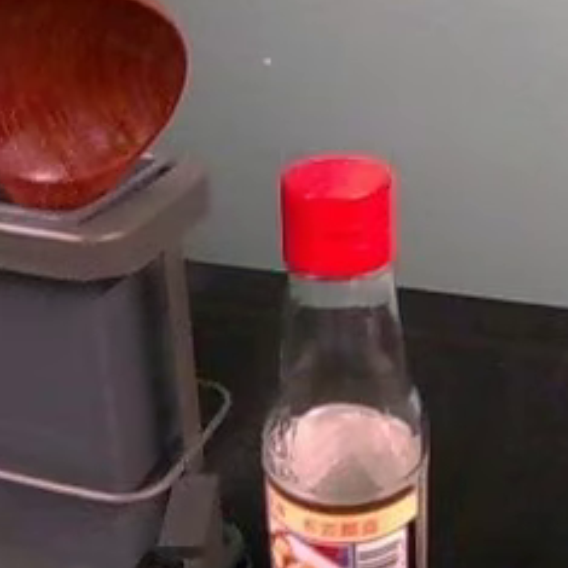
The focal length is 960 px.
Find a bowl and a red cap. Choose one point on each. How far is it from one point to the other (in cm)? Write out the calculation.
Bowl: at (49, 66), depth ≈ 22.4 cm
Red cap: at (339, 199), depth ≈ 22.8 cm
Offset in the image plane ≈ 7.5 cm
Depth offset = 22.8 - 22.4 = 0.4 cm
Distance = √(offset in the image plane² + depth offset²) = √(7.5² + 0.4²) = 7.5 cm
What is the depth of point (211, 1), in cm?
85.6
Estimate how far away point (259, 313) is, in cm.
52.3
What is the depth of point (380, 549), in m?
0.26
